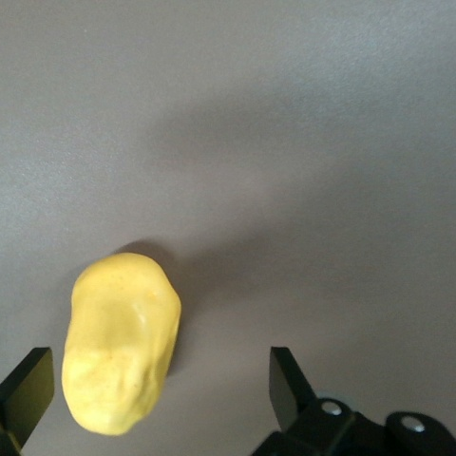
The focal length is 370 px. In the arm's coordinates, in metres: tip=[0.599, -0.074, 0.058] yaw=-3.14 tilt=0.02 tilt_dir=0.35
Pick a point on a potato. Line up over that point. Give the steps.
Potato: at (123, 341)
Where the gripper would land: (165, 352)
Gap right in the image ≈ -0.019 m
Gap up in the image ≈ 0.009 m
Image right, in the arm's axes = (cos(yaw), sin(yaw)) = (cos(-3.14), sin(-3.14)) = (-1.000, -0.002)
Image up, in the arm's axes = (-sin(yaw), cos(yaw)) = (0.002, -1.000)
Move = gap right · image right + gap up · image up = -0.019 · (-1.000, -0.002) + 0.009 · (0.002, -1.000) = (0.019, -0.009) m
New position = tip + move = (0.599, -0.074) + (0.019, -0.009) = (0.618, -0.083) m
Length of the move = √(0.019² + (-0.009)²) = 0.021 m
Lined up before moving (within 0.02 m)? 0.021 ≥ 0.02, so no
